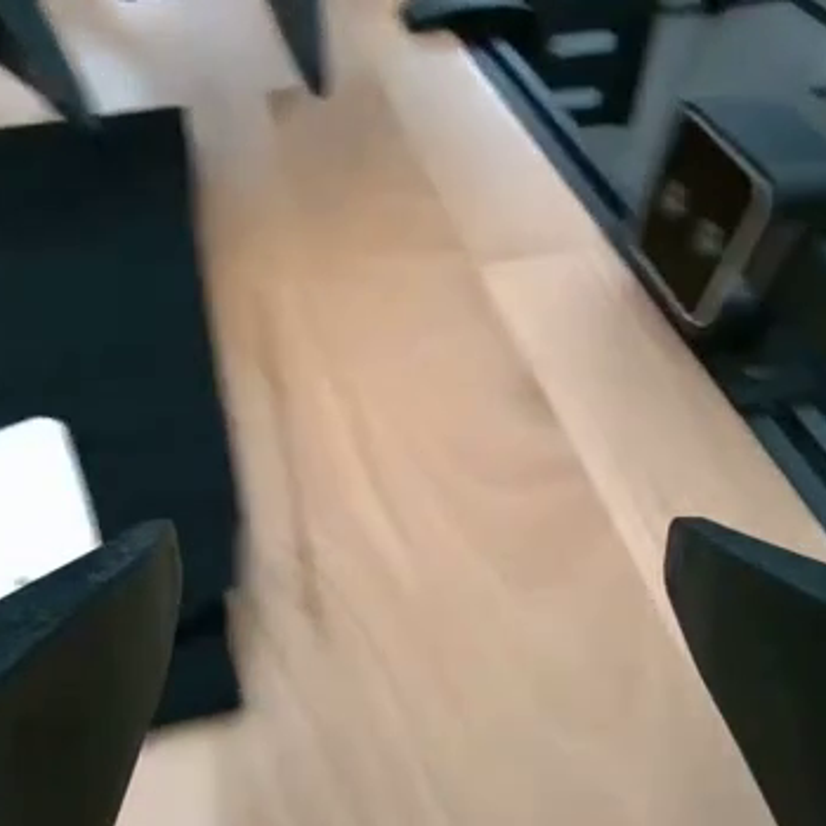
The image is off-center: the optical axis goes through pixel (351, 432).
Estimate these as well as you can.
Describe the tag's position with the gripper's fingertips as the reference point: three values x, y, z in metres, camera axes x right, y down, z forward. -0.095, -0.001, 0.078
